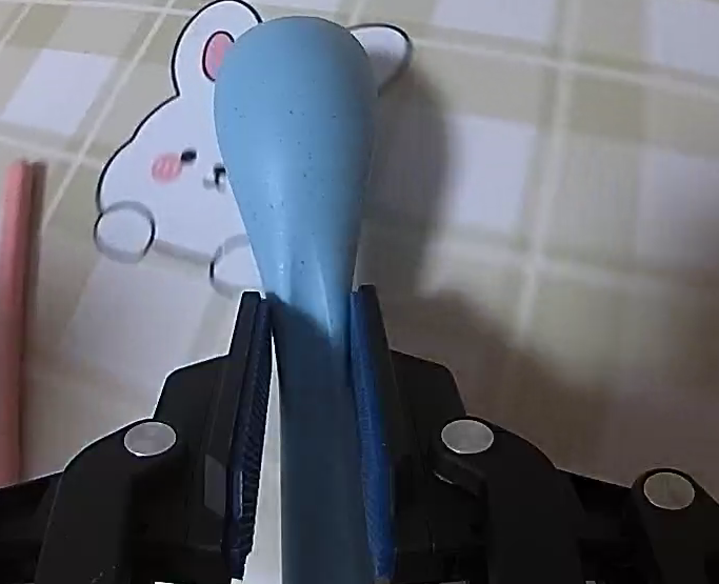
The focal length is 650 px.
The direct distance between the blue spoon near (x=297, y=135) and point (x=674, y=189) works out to 97 millimetres.
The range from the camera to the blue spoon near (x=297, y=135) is 125 millimetres.
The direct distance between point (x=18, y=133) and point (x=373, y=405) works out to 159 millimetres.
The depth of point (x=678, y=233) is 148 millimetres.
